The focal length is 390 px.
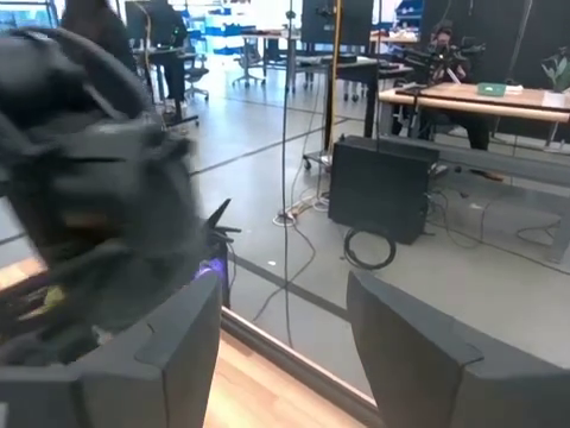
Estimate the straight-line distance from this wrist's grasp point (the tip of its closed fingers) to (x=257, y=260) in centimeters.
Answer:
219.9

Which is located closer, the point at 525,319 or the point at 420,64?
the point at 525,319

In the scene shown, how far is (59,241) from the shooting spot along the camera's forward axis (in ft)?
0.799

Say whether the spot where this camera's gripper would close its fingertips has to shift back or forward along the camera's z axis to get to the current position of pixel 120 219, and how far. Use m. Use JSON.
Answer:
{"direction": "forward", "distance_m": 0.102}

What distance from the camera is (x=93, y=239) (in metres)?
0.240

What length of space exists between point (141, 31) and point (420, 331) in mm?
5014

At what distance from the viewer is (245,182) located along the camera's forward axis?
10.995ft

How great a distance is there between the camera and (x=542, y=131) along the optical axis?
3.426m

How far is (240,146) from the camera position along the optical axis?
4221 millimetres

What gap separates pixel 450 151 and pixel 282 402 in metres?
2.359

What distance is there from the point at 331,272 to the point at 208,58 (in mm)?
4607

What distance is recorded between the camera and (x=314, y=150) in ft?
12.924

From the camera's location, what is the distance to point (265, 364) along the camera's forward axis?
561mm

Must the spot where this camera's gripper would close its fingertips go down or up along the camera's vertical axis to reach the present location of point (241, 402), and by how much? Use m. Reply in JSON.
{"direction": "down", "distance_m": 0.230}

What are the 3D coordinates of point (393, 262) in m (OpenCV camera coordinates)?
(0.625, 0.280, 2.291)

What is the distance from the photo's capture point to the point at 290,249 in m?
2.416

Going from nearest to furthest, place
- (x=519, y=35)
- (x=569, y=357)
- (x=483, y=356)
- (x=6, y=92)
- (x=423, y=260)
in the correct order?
(x=483, y=356) → (x=6, y=92) → (x=569, y=357) → (x=423, y=260) → (x=519, y=35)

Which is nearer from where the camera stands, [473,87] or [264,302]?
[264,302]

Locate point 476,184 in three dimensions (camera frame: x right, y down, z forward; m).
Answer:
(1.494, -0.227, 3.134)

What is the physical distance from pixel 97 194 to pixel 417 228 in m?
2.347

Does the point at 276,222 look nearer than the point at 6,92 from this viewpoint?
No

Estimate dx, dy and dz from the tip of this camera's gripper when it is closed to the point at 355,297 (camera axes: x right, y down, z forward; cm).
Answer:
(1.7, 0.3, -0.8)

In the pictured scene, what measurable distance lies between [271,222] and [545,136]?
8.260 ft

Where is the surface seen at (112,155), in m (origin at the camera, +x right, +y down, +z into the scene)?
(-0.098, -0.033, 0.210)

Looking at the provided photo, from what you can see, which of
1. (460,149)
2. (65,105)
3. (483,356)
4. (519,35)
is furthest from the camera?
(519,35)

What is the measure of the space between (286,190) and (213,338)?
10.229 feet

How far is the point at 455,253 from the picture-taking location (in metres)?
2.382
